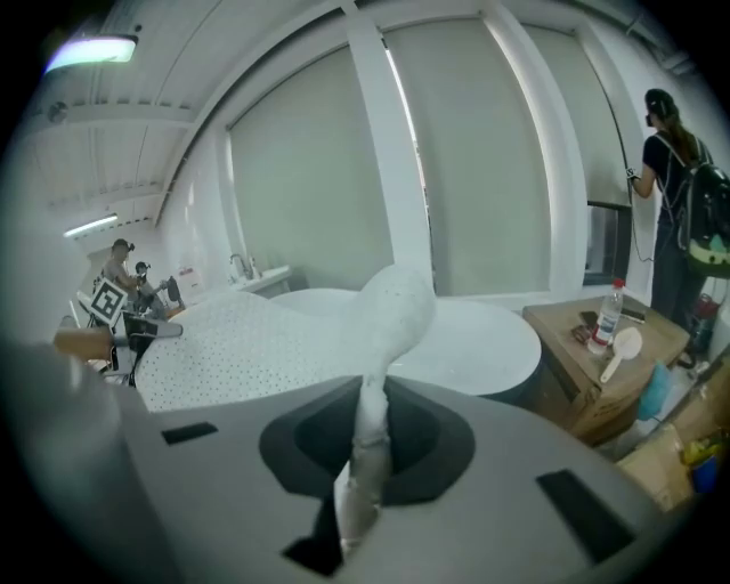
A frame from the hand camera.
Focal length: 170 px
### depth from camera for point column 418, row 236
35.1 in

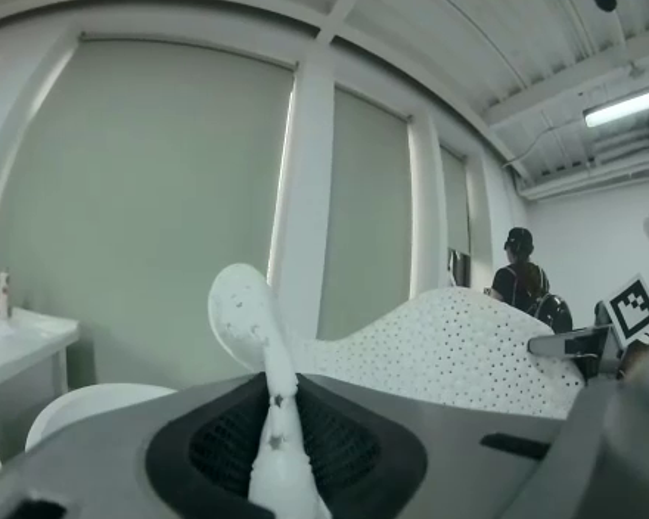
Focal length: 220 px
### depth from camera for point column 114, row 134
28.4 in

